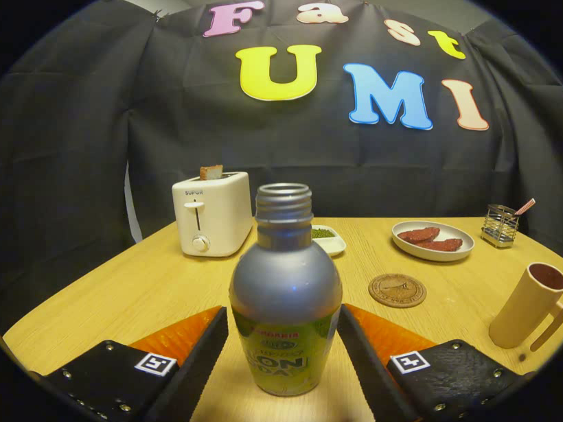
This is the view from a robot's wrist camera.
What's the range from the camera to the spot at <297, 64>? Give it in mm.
640 millimeters

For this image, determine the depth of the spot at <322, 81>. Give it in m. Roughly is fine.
0.65 meters

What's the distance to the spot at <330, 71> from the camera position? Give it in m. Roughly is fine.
0.64 meters

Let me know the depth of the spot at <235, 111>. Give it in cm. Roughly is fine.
69 centimeters

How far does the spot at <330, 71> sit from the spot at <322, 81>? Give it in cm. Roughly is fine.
7 centimeters

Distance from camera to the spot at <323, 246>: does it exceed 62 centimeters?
no

